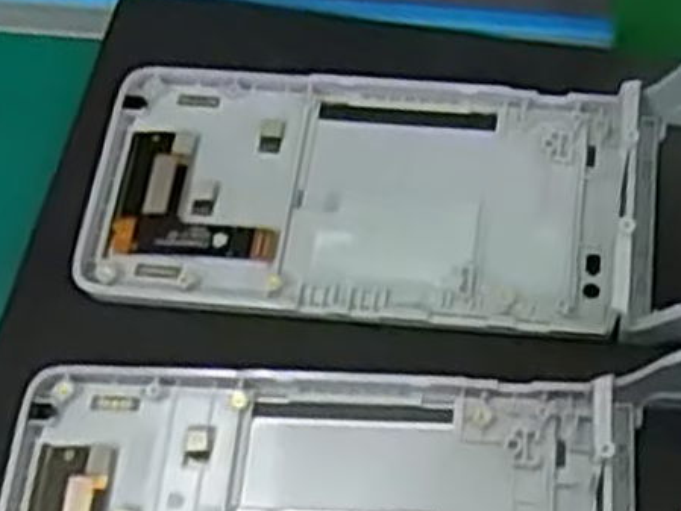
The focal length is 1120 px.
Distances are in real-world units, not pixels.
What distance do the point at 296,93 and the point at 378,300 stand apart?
0.081 metres

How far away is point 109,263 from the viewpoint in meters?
0.352

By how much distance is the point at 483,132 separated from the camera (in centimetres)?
35.7

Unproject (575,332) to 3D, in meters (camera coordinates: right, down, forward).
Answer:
(0.068, 0.022, 0.319)

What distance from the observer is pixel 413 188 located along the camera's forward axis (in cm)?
35.2

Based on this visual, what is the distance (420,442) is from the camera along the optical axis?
31.2 centimetres

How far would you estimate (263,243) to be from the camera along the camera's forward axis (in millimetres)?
347

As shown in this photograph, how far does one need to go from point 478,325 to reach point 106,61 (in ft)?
0.535

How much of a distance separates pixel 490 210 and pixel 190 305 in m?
0.095

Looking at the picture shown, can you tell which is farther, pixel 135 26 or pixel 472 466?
pixel 135 26

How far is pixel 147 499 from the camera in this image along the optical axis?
316mm

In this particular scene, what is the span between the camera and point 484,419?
310 mm

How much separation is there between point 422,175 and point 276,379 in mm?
80

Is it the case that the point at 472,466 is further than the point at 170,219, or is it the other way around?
the point at 170,219

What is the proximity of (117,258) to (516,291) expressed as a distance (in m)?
0.122

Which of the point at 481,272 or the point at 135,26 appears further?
the point at 135,26

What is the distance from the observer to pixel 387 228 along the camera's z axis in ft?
1.133

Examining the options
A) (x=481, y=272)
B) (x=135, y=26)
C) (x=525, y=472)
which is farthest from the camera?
(x=135, y=26)

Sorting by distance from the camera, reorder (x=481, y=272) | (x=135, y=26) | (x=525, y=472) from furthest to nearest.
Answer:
(x=135, y=26)
(x=481, y=272)
(x=525, y=472)

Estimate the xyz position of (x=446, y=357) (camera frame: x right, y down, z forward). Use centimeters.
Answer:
(3.0, 2.9, 32.2)

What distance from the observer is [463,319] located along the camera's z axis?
1.069 feet

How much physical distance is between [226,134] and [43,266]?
0.228 feet

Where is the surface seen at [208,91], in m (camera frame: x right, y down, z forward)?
(-0.042, -0.053, 0.377)
